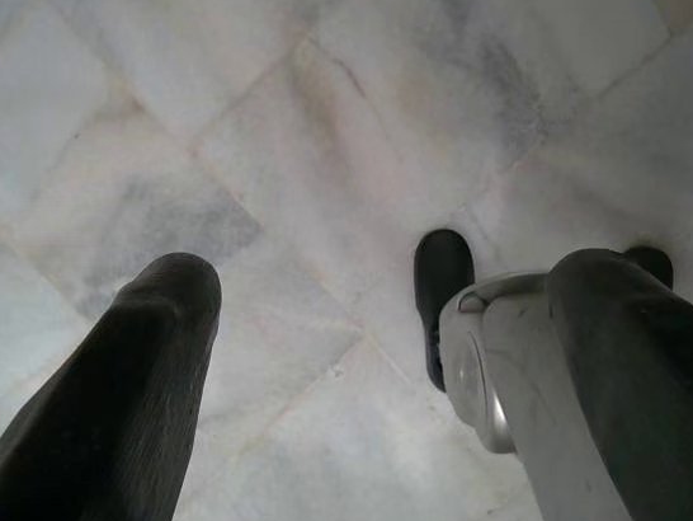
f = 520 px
Q: distance camera the surface at (371, 383)
(Unit: metres)
A: Around 0.628 m
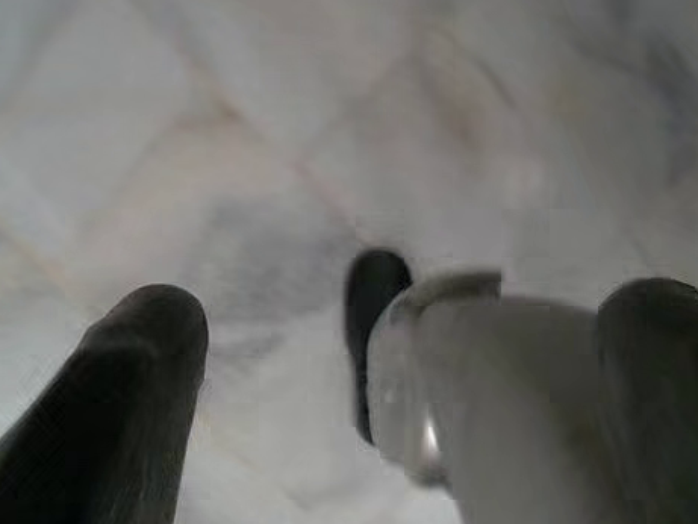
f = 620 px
Q: distance camera the surface at (62, 71)
(Unit: metres)
A: Around 0.596 m
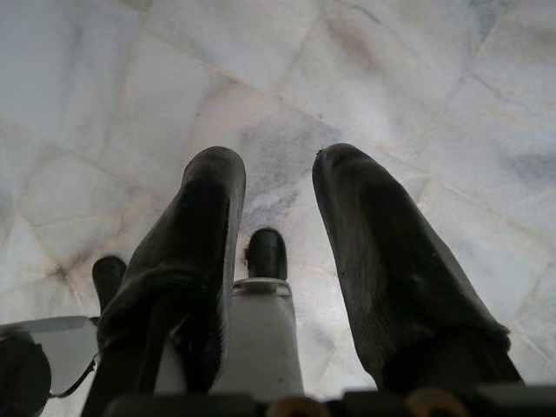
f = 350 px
Q: distance camera the surface at (160, 175)
(Unit: metres)
A: Around 0.650 m
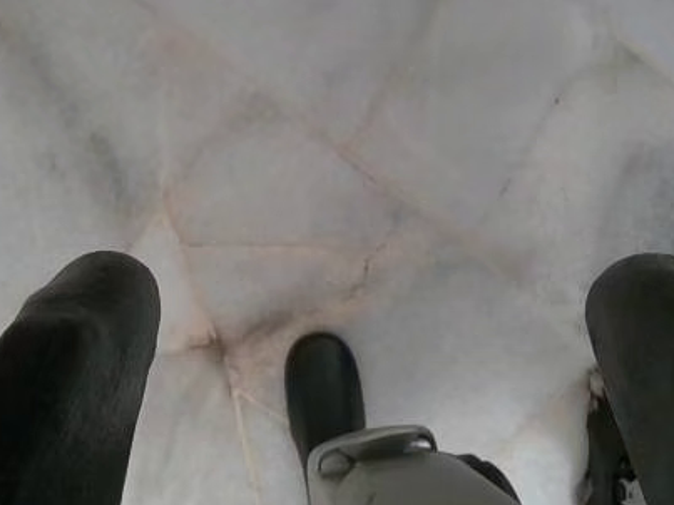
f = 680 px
Q: distance camera the surface at (532, 204)
(Unit: metres)
A: Around 0.638 m
